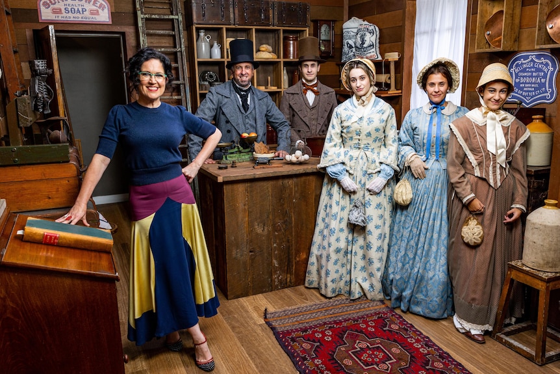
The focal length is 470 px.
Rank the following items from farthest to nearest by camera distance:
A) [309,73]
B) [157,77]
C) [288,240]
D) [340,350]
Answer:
[309,73] → [288,240] → [340,350] → [157,77]

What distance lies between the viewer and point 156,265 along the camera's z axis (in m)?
2.39

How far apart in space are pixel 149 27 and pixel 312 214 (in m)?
3.07

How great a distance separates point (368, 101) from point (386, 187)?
589 mm

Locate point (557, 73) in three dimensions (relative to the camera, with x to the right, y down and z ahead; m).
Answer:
(1.65, -0.67, 2.80)

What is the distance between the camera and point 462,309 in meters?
2.86

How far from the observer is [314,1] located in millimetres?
5934

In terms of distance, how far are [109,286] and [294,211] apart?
195cm

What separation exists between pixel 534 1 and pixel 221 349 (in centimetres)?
286

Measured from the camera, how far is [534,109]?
117 inches

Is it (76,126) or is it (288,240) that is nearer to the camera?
(288,240)

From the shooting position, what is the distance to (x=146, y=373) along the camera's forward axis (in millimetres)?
2486

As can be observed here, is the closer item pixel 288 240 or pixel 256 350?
pixel 256 350

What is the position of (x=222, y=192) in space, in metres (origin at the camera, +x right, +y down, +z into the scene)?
(-0.38, 0.04, 3.12)

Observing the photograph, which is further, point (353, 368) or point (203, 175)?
point (203, 175)

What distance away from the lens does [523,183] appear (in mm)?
2781

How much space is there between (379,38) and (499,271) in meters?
3.50

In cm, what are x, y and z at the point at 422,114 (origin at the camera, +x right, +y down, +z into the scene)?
(92, -47, 305)

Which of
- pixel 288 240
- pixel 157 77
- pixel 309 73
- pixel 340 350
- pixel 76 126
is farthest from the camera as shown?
pixel 76 126

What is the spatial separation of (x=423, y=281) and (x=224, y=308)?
1331 millimetres

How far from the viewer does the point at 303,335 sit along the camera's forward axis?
2.83 m

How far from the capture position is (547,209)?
2553 millimetres

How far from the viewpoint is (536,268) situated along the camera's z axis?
258 cm
